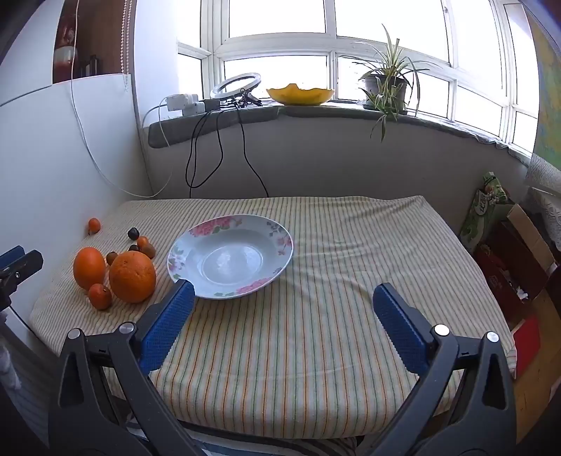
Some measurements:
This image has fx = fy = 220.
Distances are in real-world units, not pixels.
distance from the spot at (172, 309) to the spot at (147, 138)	0.693 meters
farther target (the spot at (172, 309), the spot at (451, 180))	The spot at (451, 180)
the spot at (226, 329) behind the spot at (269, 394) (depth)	0.063 meters
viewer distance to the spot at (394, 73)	0.418 meters
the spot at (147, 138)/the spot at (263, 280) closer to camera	The spot at (263, 280)
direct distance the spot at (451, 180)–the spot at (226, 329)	0.768 meters
